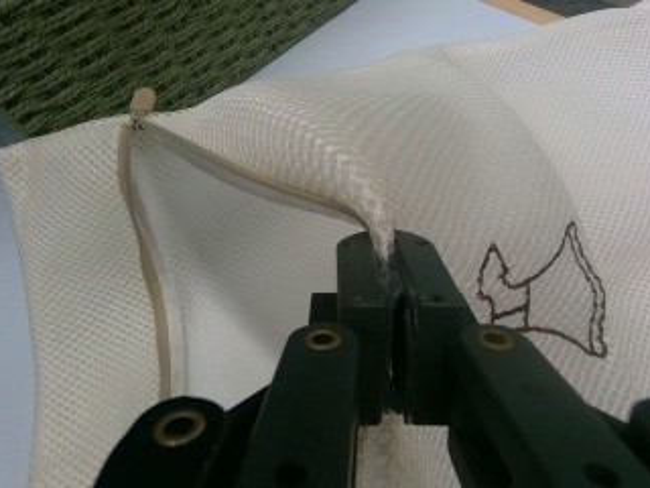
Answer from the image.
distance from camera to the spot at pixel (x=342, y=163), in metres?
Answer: 0.140m
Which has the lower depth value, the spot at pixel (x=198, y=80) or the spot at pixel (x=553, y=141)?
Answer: The spot at pixel (x=553, y=141)
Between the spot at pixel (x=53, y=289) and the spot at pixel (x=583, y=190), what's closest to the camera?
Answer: The spot at pixel (x=53, y=289)
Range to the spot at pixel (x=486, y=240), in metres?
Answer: 0.184m
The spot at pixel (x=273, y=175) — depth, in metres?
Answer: 0.165m
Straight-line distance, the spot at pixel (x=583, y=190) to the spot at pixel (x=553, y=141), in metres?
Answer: 0.039m
